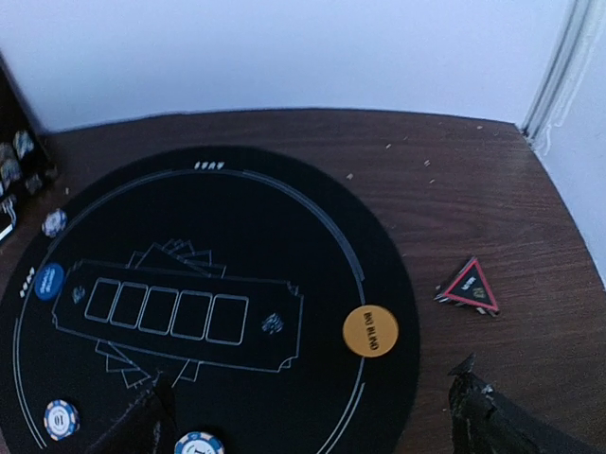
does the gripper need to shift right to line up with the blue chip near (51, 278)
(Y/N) N
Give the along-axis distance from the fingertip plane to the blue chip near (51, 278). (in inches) 7.0
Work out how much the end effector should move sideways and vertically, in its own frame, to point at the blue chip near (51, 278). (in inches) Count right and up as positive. -12.0, -3.5
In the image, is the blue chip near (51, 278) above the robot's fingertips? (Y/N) Y
